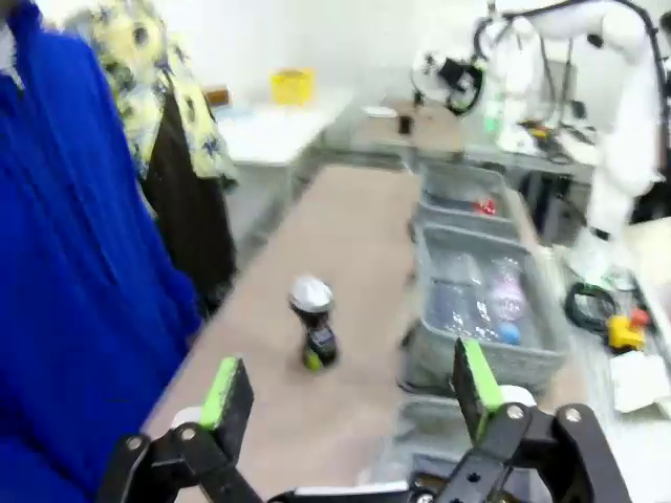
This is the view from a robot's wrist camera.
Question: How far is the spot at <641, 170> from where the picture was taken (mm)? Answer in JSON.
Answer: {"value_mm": 631}

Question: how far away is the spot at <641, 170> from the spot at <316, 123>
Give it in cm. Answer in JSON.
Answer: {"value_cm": 135.5}

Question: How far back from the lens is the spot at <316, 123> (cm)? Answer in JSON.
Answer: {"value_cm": 166.6}

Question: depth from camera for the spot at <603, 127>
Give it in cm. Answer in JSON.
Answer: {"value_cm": 267.7}

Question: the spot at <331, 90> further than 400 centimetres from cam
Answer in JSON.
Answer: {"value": false}

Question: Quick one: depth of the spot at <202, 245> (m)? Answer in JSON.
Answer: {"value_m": 1.062}

